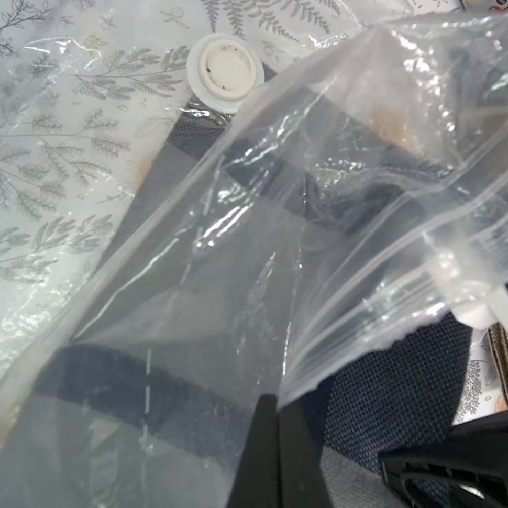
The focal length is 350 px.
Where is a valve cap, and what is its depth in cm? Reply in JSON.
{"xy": [224, 72], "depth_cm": 27.2}
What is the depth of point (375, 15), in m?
0.317
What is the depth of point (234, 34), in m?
0.281
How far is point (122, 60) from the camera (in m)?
0.257
